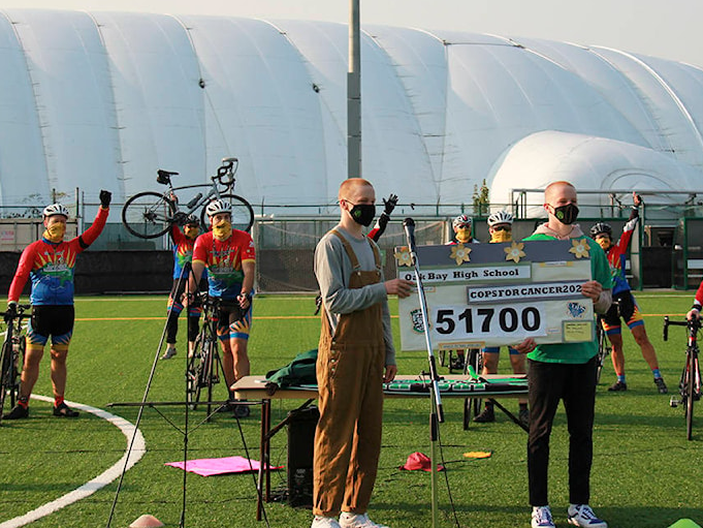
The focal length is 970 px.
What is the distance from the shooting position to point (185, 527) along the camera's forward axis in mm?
6181

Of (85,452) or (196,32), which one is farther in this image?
(196,32)

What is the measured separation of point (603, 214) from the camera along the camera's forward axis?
40473 mm

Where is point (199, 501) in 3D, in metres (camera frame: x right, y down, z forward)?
(-1.07, 1.67, 6.83)

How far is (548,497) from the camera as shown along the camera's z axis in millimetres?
6877

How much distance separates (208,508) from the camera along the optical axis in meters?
6.64

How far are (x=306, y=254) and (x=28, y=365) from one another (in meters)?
22.5

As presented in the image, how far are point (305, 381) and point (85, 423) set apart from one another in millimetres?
3867

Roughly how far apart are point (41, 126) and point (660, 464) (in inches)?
1629

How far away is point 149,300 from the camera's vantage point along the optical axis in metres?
29.8

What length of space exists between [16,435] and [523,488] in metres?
5.03

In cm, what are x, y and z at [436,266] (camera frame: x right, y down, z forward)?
(53, 1, 604)

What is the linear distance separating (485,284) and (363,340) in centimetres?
85

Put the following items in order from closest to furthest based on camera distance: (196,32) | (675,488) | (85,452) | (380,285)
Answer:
1. (380,285)
2. (675,488)
3. (85,452)
4. (196,32)

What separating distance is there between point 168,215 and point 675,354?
10099mm

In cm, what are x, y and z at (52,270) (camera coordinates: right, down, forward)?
(-308, 7, 1009)

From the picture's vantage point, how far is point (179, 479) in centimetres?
749

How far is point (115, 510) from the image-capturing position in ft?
21.5

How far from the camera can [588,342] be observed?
6043 millimetres

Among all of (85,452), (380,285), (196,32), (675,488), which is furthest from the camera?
(196,32)

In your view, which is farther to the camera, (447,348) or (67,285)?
(67,285)

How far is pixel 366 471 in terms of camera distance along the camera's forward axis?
6068mm

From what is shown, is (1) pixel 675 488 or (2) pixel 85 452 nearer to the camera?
(1) pixel 675 488
